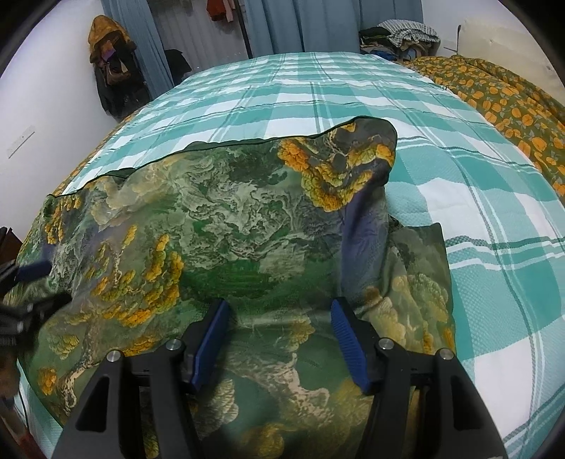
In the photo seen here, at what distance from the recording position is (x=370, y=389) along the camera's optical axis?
0.189 ft

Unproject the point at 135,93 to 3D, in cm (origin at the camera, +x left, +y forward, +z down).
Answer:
(149.9, 145.2, -156.5)

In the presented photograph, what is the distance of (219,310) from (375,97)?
1.671 ft

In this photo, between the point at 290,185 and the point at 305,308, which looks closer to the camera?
the point at 305,308

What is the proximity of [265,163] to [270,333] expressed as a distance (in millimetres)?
114

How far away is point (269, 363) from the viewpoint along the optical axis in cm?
8.9

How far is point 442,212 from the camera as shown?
157 mm

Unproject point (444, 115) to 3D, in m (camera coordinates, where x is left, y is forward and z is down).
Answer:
(-0.349, 0.302, -0.275)

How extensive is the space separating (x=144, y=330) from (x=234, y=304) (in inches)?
2.32

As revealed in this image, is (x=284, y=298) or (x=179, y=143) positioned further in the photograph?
(x=179, y=143)

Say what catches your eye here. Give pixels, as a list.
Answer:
- orange-flowered quilt (501,95)

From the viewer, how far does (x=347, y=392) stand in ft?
0.239

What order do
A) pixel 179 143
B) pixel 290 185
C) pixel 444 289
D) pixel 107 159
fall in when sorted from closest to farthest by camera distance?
pixel 444 289 → pixel 290 185 → pixel 179 143 → pixel 107 159

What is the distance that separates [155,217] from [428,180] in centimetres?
25.6

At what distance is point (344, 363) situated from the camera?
84 millimetres

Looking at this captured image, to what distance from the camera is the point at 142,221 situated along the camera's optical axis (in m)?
0.136

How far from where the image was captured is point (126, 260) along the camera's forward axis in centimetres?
12.1

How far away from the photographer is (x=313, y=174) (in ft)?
0.469
